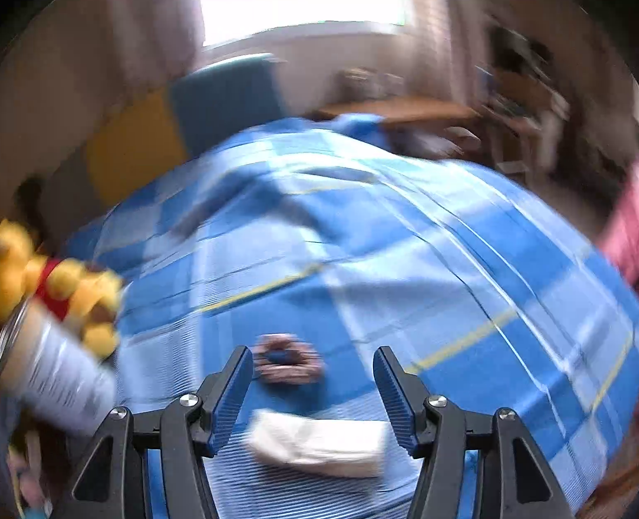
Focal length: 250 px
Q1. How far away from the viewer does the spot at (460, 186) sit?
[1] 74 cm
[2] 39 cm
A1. [2] 39 cm

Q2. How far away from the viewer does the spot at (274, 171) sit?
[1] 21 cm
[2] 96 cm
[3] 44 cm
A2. [3] 44 cm

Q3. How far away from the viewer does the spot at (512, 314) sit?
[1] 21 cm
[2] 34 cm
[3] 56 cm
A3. [1] 21 cm

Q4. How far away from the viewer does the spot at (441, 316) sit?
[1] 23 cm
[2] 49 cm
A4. [1] 23 cm

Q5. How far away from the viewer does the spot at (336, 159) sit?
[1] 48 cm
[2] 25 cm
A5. [1] 48 cm

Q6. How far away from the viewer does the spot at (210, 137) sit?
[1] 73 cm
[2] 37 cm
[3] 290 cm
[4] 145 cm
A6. [1] 73 cm

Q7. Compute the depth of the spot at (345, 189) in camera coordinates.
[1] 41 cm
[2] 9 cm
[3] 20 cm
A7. [1] 41 cm

